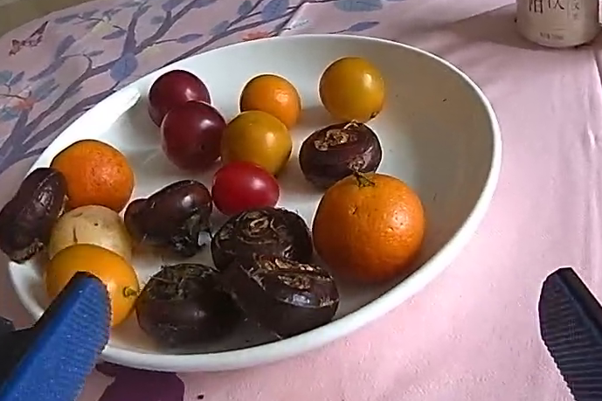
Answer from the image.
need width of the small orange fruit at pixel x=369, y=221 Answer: 1.7 inches.
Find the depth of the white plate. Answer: 11.3 inches.
